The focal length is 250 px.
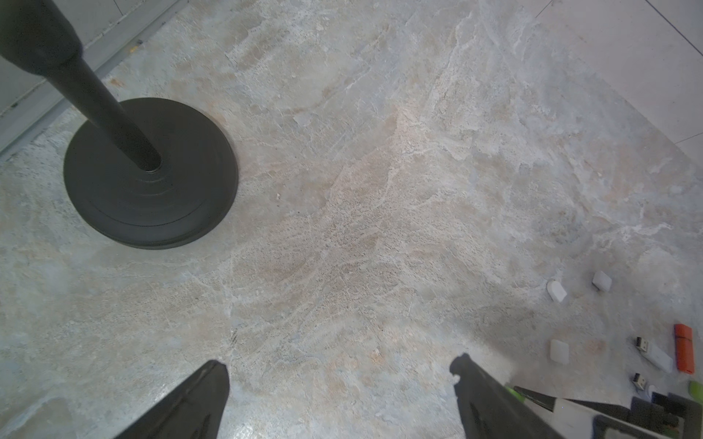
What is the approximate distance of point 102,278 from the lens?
16.8 centimetres

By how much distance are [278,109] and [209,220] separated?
0.374ft

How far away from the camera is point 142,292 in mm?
173

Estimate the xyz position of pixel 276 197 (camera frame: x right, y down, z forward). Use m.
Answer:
(-0.056, -0.026, 0.210)

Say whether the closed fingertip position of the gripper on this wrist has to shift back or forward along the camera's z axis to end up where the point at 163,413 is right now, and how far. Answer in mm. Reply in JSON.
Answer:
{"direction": "back", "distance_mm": 29}

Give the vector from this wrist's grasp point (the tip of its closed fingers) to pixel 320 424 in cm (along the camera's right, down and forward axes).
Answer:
(-1.6, 8.7, 8.9)

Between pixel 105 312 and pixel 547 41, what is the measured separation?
580 millimetres

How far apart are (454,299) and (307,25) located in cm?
29.9

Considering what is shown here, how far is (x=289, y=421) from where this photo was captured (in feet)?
0.590

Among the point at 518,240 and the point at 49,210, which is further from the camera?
the point at 518,240

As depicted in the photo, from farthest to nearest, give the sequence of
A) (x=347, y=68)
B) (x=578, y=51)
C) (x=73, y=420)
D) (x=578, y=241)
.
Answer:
(x=578, y=51) → (x=578, y=241) → (x=347, y=68) → (x=73, y=420)

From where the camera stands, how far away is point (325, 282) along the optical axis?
20.7cm

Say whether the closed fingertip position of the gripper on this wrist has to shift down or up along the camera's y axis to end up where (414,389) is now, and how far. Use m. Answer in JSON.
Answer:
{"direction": "down", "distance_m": 0.076}

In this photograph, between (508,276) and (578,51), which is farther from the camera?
(578,51)

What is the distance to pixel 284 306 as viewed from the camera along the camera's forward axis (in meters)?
0.195

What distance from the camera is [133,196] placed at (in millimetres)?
170

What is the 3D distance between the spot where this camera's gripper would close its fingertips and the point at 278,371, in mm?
112

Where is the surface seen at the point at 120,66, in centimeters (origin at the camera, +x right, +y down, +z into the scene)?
(-17.9, -12.5, 20.0)

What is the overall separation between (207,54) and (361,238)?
0.208 meters

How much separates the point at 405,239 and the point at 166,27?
278 millimetres

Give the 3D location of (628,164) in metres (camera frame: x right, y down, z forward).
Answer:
(0.406, -0.087, 0.347)

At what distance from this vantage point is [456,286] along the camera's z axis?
0.238 m

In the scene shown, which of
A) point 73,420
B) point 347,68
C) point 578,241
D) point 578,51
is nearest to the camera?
point 73,420

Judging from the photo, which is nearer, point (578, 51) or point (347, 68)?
point (347, 68)

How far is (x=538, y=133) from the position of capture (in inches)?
12.27

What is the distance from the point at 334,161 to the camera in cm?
23.1

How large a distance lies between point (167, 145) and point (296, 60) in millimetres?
143
